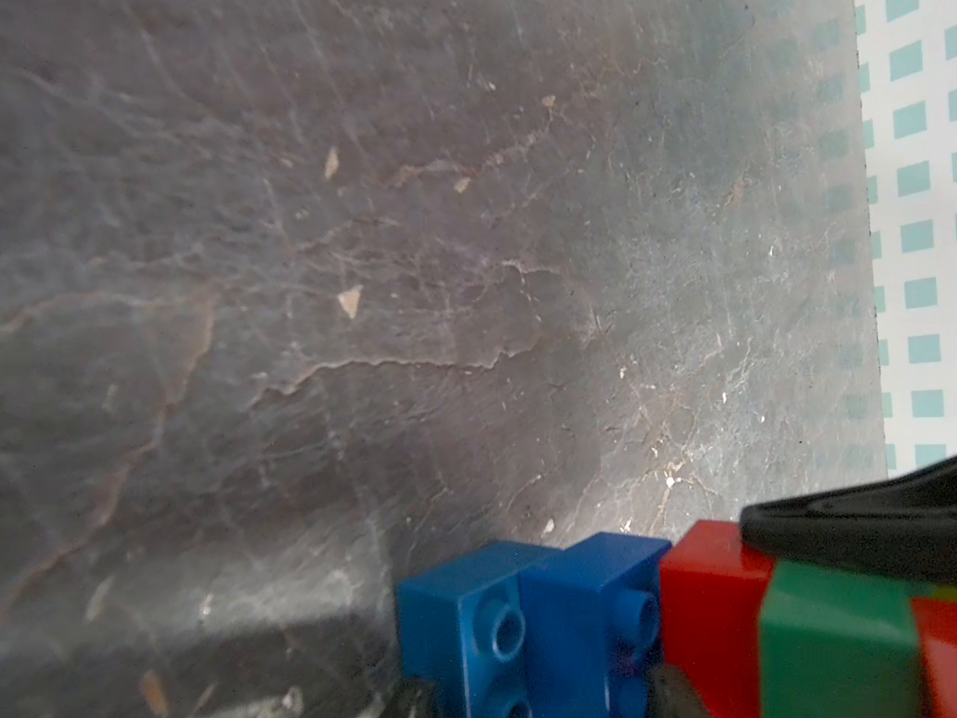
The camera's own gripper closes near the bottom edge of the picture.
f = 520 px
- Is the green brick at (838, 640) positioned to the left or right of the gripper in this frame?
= right
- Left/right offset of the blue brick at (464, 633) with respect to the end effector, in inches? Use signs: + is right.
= -0.5
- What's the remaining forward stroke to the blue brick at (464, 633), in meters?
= 0.006
